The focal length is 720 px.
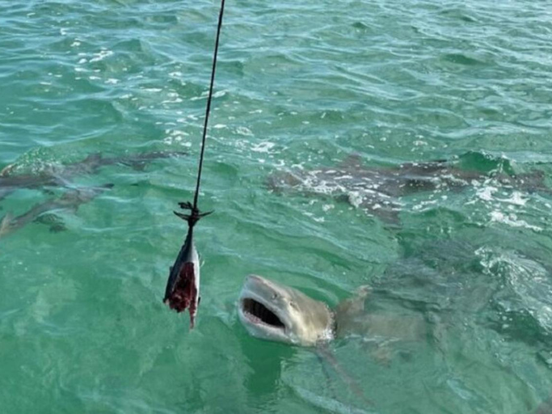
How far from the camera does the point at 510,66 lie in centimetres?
1426

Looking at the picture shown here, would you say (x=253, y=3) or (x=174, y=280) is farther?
(x=253, y=3)

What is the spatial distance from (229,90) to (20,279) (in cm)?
608

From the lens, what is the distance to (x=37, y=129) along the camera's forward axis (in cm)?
1080

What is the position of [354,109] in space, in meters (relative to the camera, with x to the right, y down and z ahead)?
(1.30, -1.61, 11.89)

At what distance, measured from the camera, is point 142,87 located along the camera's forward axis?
490 inches

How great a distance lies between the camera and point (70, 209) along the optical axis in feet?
28.0

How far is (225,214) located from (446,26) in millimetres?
10357

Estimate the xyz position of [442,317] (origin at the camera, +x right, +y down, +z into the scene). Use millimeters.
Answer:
(1635, 1083, 7050)

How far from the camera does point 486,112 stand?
1208 cm

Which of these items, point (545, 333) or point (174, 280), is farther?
point (545, 333)

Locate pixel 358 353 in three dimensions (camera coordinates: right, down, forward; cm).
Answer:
(75, 133, 651)

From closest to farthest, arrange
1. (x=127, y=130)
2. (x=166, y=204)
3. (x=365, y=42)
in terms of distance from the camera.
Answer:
(x=166, y=204), (x=127, y=130), (x=365, y=42)

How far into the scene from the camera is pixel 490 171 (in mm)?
10194

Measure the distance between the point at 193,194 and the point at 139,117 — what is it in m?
2.71

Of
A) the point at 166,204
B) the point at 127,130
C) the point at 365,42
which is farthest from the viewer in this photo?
the point at 365,42

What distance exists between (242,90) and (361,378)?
7253 mm

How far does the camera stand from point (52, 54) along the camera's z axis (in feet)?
45.1

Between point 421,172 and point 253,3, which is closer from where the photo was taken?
point 421,172

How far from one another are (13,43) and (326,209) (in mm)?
8621

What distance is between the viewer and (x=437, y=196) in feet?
31.2

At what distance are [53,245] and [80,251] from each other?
34 centimetres

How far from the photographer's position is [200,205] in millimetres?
8836
